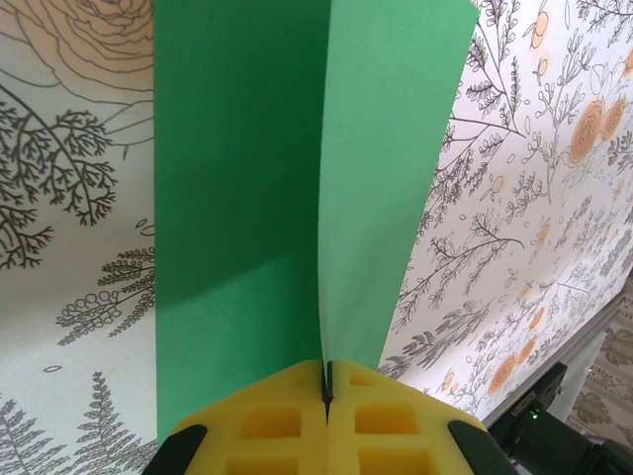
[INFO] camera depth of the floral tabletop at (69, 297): 0.085 meters.
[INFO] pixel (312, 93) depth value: 0.100 meters.
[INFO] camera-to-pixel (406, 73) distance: 0.120 meters.
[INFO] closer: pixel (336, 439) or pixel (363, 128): Pixel (336, 439).
